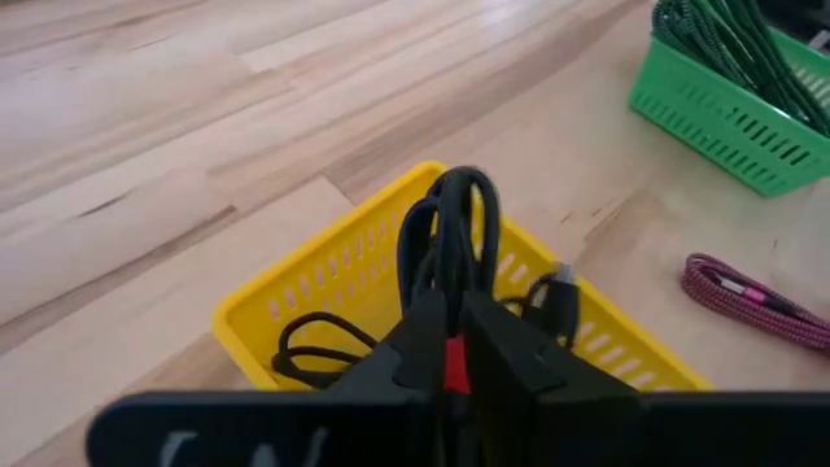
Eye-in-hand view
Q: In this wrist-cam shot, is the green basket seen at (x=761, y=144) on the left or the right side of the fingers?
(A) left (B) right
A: B
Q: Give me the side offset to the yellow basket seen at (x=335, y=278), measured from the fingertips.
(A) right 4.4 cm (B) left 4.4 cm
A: B
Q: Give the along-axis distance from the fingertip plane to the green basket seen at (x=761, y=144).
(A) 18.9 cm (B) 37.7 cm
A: A
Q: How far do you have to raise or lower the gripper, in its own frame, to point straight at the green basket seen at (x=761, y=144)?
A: Up 1.9 cm.
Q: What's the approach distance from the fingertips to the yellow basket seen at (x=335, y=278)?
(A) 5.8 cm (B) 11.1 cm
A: A
